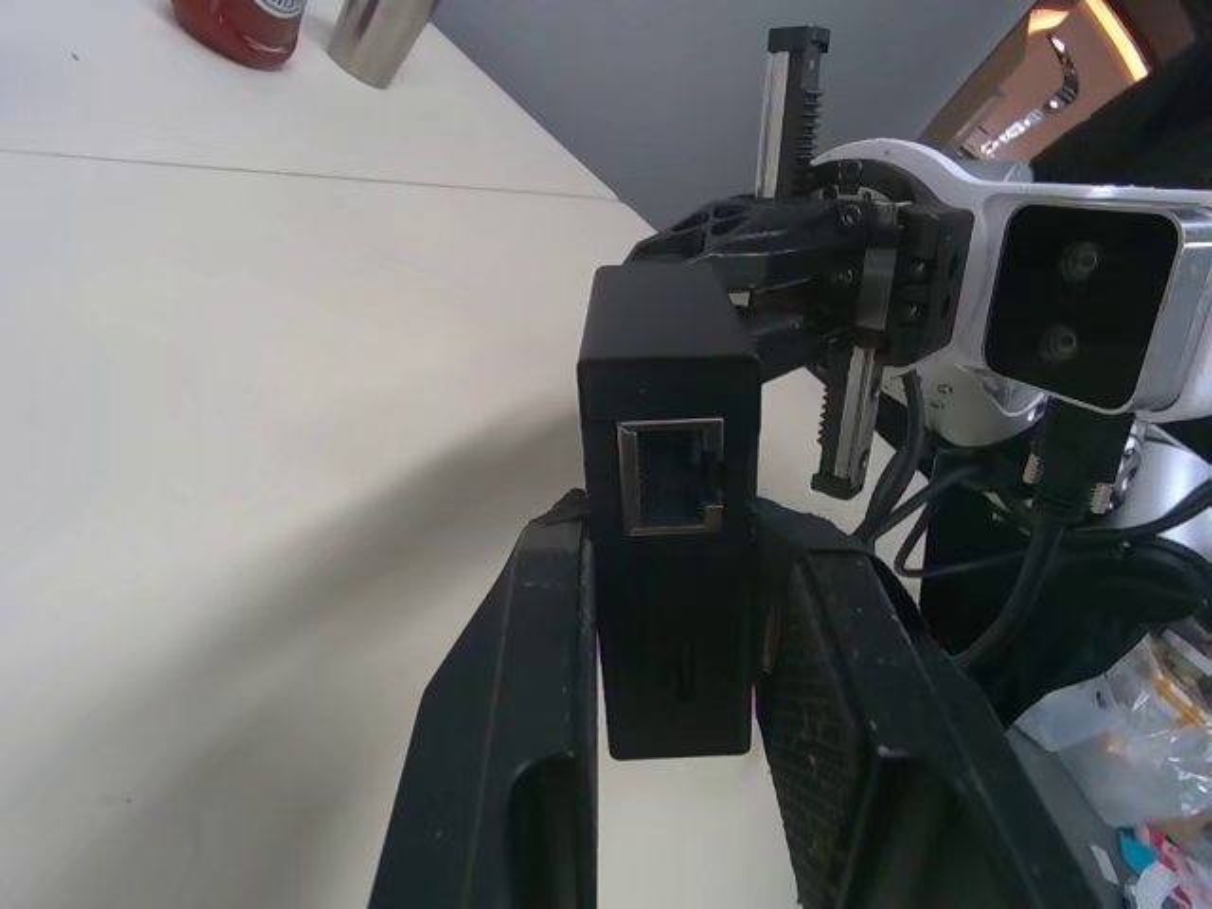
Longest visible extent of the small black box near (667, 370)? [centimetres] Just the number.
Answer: 7
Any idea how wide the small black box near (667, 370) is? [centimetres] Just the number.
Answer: 2
